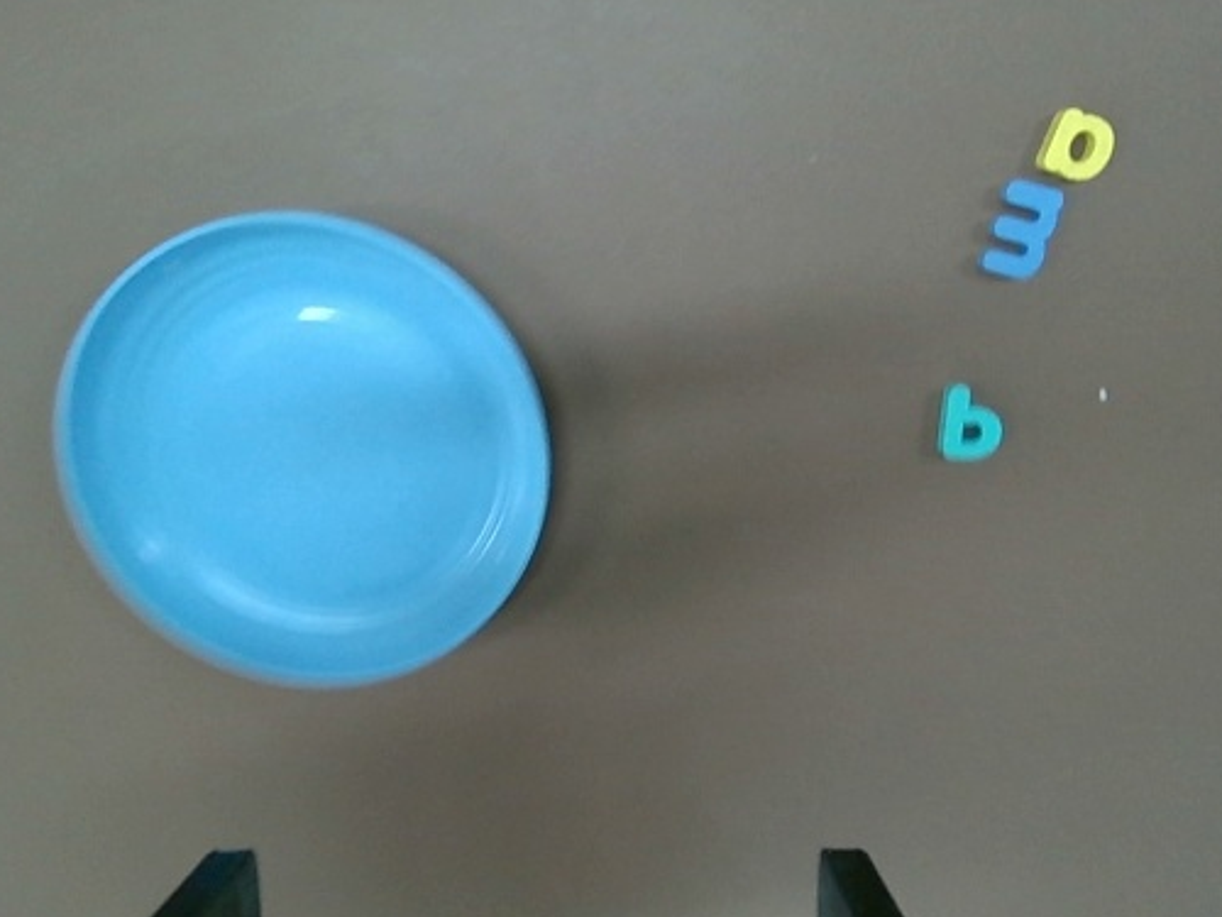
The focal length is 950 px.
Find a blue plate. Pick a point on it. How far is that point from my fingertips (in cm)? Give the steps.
Where the fingertips would meet: at (542, 870), depth ≈ 16.4 cm
Blue plate: at (304, 446), depth ≈ 40.0 cm
Ahead = object depth - fingertip depth = 40.0 - 16.4 = 23.6 cm
Right of the fingertips ≈ -11.5 cm
Down from the fingertips ≈ -9.0 cm
Distance = √(ahead² + right² + down²) = √(23.6² + (-11.5)² + (-9.0)²) = 27.8 cm
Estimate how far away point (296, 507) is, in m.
0.407
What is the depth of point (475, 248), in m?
0.384
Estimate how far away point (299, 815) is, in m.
0.462
